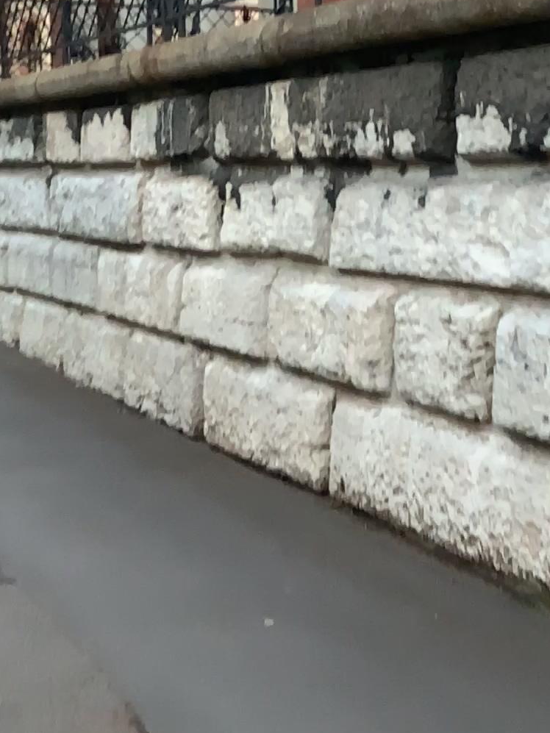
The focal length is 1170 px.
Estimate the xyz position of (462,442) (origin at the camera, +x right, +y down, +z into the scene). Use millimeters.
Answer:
(639, 257, 4007)

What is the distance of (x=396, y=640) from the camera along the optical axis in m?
3.51

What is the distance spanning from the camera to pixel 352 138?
4530 millimetres

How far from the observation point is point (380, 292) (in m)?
4.41

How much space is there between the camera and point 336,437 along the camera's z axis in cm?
465

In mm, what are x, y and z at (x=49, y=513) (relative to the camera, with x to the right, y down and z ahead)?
(-884, 577, 4619)

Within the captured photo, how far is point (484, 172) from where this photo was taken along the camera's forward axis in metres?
3.88

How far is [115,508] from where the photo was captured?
470 cm

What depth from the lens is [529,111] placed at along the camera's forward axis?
3685mm

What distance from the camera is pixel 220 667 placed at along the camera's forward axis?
3356 millimetres

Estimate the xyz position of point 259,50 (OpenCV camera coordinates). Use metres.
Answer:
(-0.07, -1.34, 4.93)

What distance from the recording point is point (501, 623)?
11.9ft
